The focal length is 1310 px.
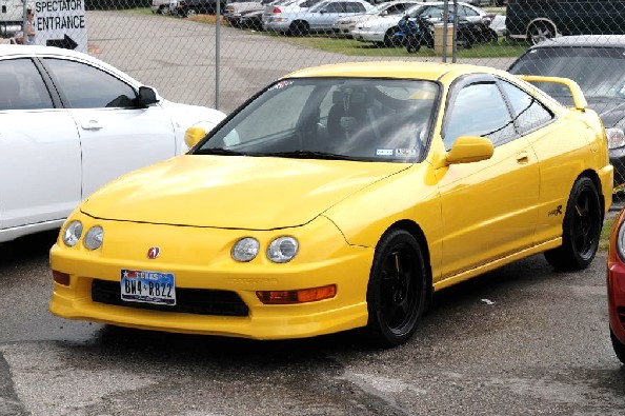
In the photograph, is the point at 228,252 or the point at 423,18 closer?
the point at 228,252

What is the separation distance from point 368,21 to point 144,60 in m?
7.58

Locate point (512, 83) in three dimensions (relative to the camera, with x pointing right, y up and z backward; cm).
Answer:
(126, 78, -823)

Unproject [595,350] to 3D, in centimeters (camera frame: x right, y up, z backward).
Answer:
(142, -72, -659)

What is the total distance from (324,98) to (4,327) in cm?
222

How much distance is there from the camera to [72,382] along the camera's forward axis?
19.7ft

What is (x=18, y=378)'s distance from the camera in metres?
6.09

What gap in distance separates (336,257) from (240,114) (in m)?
1.99

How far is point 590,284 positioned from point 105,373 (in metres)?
3.39

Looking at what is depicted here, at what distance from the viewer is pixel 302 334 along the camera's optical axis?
6.08m

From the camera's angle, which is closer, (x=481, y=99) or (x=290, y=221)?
(x=290, y=221)

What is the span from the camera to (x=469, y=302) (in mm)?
7730

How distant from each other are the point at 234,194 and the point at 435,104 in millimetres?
1456

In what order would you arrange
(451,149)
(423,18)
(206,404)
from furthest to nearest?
(423,18), (451,149), (206,404)

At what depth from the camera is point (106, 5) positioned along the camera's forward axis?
59.1ft

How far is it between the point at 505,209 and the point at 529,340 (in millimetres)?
1032

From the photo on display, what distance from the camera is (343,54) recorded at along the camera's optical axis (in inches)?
722

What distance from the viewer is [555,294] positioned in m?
7.94

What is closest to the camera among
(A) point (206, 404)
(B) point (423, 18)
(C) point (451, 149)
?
(A) point (206, 404)

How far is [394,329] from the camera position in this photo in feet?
21.7

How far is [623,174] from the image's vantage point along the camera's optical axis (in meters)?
11.0

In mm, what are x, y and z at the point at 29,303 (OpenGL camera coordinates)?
(-1678, -569, -7767)
